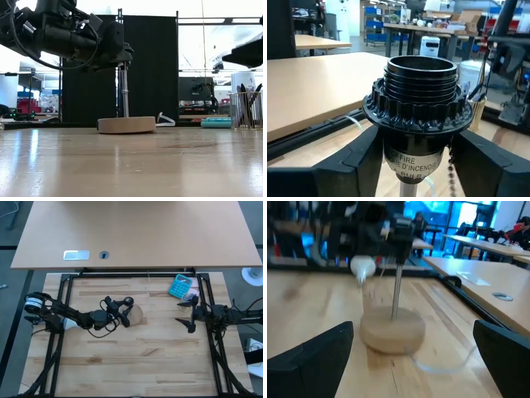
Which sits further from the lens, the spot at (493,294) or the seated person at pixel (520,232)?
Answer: seated person at pixel (520,232)
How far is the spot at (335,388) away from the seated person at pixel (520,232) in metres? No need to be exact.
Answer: 3.75
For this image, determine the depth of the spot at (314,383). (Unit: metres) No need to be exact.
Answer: 0.07
